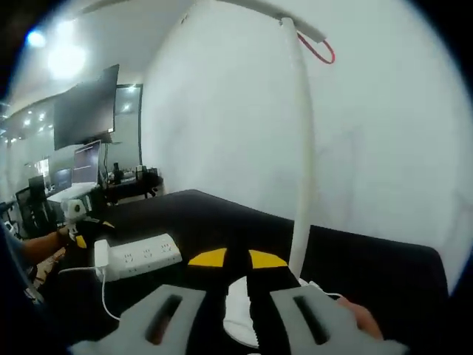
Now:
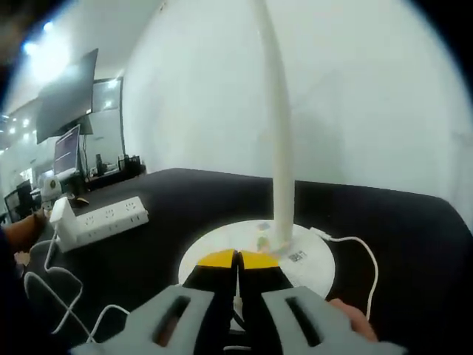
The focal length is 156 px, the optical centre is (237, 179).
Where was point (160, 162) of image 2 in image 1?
[177, 178]
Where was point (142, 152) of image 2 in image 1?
[159, 165]
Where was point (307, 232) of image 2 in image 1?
[309, 285]
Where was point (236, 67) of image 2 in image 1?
[261, 103]
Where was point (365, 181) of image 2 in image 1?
[369, 229]
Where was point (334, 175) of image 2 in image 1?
[342, 221]
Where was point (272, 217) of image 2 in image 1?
hidden
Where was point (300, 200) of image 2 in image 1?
[310, 248]
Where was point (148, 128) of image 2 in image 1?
[168, 143]
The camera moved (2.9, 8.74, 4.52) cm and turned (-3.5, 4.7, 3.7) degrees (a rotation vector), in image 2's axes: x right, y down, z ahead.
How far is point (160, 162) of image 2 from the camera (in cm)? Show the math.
Same point in image 1: (177, 178)
Lens distortion: too large to triangulate
Depth ≈ 103.8 cm
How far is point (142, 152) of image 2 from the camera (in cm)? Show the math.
Same point in image 1: (159, 165)
Lens distortion: too large to triangulate
Depth ≈ 131.9 cm
